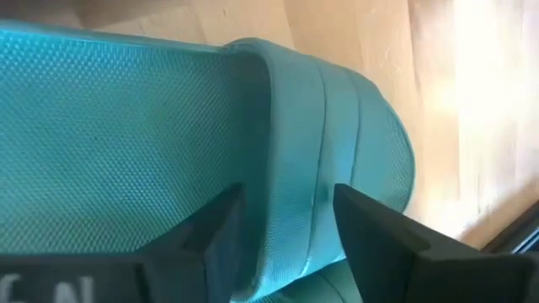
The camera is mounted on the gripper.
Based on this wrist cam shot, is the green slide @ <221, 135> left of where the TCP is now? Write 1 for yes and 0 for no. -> 1
